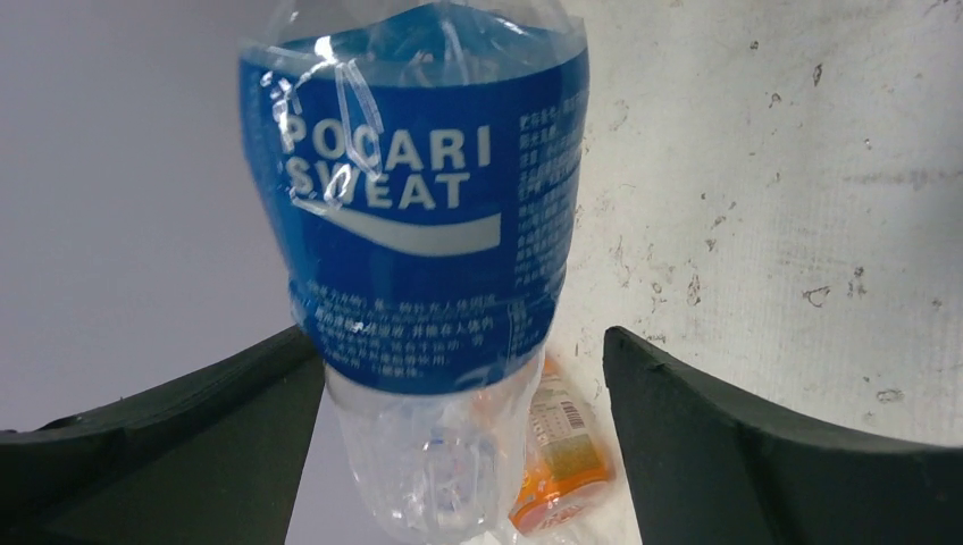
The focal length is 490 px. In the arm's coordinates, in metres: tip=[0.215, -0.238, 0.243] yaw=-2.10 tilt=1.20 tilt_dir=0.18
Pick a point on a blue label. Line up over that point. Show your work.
Blue label: pixel (409, 229)
Going straight down, the gripper lands at: (836, 291)
Gap right in the picture ≈ 0.050 m (measured in the arm's xy plane; from this camera angle, the point appears left of the landing spot)
Gap up in the picture ≈ 0.032 m
Picture right, in the arm's axes = (cos(yaw), sin(yaw)) = (cos(-2.10), sin(-2.10)) = (-0.505, -0.863)
Picture up, in the arm's axes = (-sin(yaw), cos(yaw)) = (0.863, -0.505)
Move = gap right × picture right + gap up × picture up = 0.050 × (-0.505, -0.863) + 0.032 × (0.863, -0.505) = (0.002, -0.059) m
Goal = tip + move = (0.215, -0.238) + (0.002, -0.059) = (0.217, -0.297) m
Distance to move = √(0.002² + (-0.059)²) = 0.059 m
Already lined up (within 0.02 m)? 0.059 ≥ 0.02, so no
